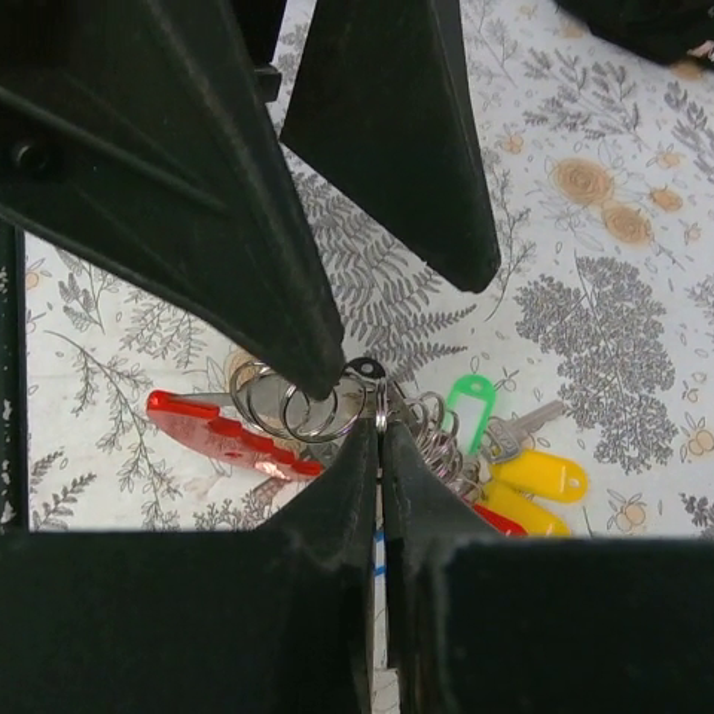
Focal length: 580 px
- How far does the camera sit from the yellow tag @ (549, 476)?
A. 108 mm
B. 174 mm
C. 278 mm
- C. 278 mm
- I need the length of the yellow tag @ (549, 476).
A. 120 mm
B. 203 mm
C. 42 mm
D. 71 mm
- C. 42 mm
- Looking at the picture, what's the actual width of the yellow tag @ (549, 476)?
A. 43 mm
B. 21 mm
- B. 21 mm
